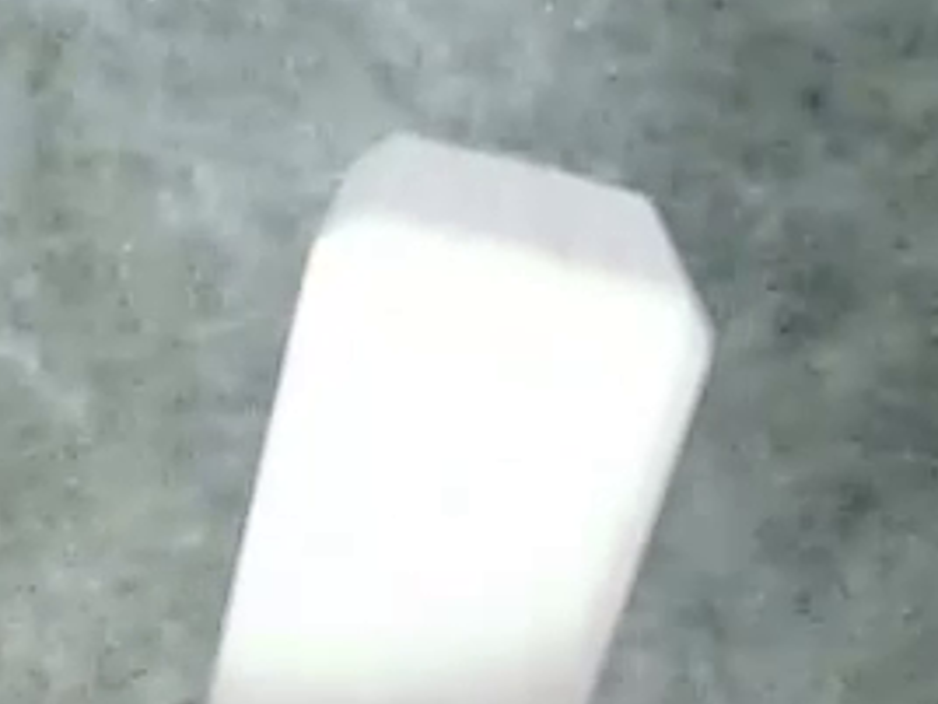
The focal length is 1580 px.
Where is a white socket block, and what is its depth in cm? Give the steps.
Position in the image: (495, 373)
Opposite edges: (244, 547), (611, 638)
Size in pixels = sqrt((611 - 244)^2 + (638 - 547)^2) = 378 px
True size: about 2.4 cm
Depth = focal length * true size / size in pixels = 1580 * 2.4 / 378 = 10.0 cm
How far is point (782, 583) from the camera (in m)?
0.165
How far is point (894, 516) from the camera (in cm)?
16.3
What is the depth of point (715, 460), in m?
0.162
